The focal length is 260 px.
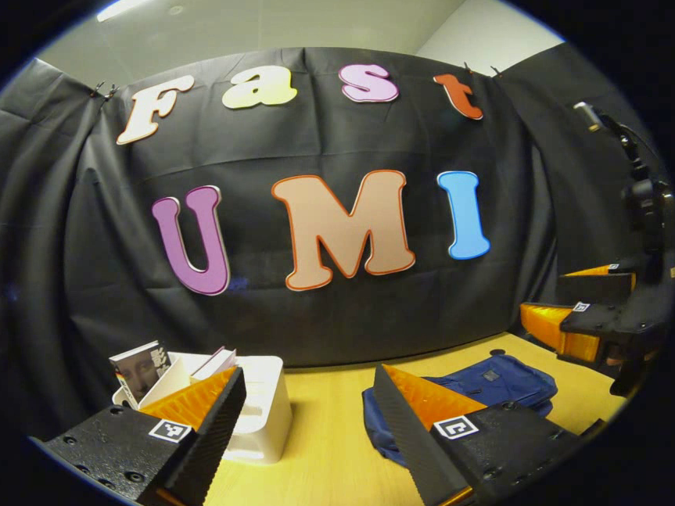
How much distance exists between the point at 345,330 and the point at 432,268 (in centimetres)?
32.2

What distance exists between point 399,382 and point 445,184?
69.8 cm

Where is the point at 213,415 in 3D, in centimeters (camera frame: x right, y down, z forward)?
(-5.0, 7.9, 7.5)

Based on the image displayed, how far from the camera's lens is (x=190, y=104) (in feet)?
1.94

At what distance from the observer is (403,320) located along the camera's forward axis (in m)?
0.70

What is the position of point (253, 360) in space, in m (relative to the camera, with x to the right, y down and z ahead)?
(-0.178, 0.268, 0.474)

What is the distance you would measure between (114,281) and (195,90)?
0.79 metres

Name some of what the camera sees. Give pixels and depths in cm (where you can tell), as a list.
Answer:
- yellow wooden table (324, 457)
- white bookshelf (267, 414): 31.9 cm
- schoolbag (500, 382)

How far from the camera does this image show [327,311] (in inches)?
26.23

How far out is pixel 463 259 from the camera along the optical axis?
697 mm

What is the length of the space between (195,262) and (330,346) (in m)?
0.47

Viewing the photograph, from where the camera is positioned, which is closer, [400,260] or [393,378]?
[393,378]

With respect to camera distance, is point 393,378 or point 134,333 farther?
point 134,333

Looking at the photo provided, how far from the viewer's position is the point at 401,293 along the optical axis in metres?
0.69

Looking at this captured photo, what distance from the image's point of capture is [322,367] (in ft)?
2.43

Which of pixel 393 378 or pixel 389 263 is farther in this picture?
pixel 389 263

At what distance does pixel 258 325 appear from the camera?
65.7 cm

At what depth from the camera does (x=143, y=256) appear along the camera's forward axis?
584 millimetres
